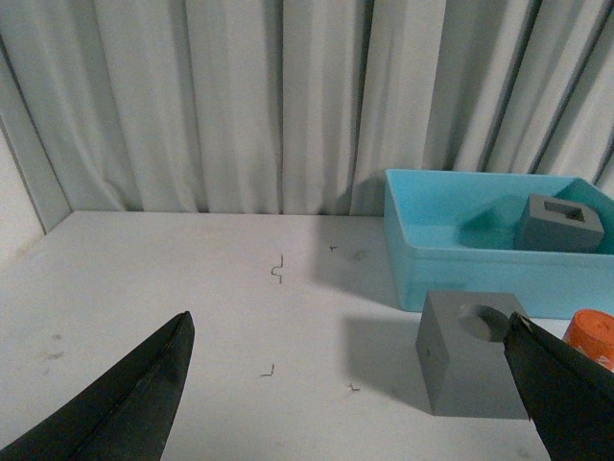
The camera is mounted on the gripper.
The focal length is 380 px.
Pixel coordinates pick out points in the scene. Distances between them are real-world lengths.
The vector from pixel column 43, row 104 to pixel column 345, row 220 has a length of 509 millimetres.
When pixel column 109, row 197 and pixel column 43, row 104 are compared by distance to the camera, the closer is pixel column 43, row 104.
The camera's distance to pixel column 298, row 232 comes out to 644 millimetres.
The depth at pixel column 62, row 393 is 379 millimetres.
The picture puts pixel column 158, row 42 at a depth of 528 millimetres.
The camera is separated from pixel column 345, row 220 by 681 millimetres.
